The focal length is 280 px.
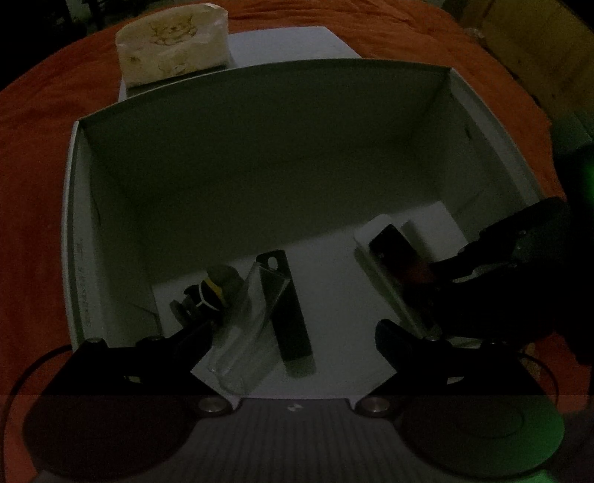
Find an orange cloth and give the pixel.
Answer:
[33, 155]

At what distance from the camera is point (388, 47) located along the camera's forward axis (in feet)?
1.338

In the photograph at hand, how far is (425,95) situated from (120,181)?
0.313 metres

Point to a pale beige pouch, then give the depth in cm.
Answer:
(172, 42), 23.6 cm

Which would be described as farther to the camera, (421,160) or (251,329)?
(421,160)

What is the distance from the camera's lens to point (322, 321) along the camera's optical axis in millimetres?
235

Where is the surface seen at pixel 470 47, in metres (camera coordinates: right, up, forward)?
(0.481, 0.591, 0.499)

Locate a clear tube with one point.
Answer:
(247,327)

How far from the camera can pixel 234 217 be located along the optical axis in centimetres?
25.5

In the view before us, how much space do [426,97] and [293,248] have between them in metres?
0.216

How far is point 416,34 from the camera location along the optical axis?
1.504 feet

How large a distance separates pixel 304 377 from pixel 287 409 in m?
0.174

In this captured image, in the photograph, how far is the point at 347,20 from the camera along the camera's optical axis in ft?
1.426

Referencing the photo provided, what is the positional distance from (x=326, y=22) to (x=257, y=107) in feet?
1.431

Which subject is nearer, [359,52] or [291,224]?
[291,224]

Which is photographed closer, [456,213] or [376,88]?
[376,88]

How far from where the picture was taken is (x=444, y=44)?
0.467 meters

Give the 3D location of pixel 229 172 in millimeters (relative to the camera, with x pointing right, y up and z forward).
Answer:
(-70, 83, 261)

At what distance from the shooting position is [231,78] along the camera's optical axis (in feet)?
0.537

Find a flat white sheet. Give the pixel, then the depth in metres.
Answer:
[282, 45], 0.322 metres

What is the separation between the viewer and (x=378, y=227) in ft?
0.814
